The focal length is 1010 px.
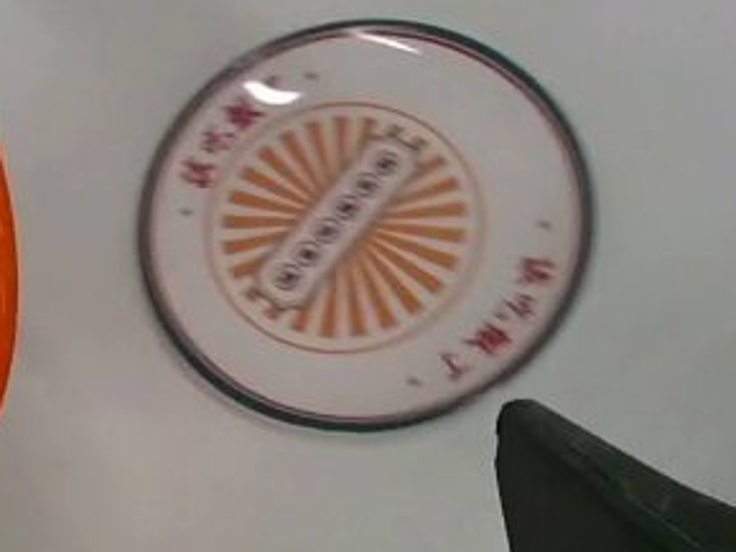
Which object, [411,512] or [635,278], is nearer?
[411,512]

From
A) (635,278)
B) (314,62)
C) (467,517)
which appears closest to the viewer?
(467,517)

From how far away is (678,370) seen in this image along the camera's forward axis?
1.258ft

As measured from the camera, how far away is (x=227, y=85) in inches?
17.26

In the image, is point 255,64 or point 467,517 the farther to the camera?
point 255,64

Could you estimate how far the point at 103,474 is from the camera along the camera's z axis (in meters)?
0.382

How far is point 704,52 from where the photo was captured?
0.434 m

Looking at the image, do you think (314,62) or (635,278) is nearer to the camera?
(635,278)

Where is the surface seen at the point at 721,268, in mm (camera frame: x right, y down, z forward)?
(132, -3, 397)

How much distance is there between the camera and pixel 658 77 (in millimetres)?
431

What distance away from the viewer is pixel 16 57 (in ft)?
1.516

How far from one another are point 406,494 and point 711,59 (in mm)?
218

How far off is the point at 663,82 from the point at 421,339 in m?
0.149

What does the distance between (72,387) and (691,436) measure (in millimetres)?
235

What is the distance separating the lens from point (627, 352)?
1.270 feet

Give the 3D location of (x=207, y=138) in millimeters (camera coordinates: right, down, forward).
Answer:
(-69, -59, 427)

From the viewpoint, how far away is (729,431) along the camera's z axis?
374 mm

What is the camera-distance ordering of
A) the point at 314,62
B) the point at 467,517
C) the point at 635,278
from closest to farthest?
the point at 467,517
the point at 635,278
the point at 314,62

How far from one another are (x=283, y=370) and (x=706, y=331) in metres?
0.157

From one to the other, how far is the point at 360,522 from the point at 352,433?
0.033 meters

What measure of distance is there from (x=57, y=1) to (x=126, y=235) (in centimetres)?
13.4

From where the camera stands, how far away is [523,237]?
15.80 inches

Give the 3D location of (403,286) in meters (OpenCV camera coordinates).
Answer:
(0.013, 0.004, 0.399)
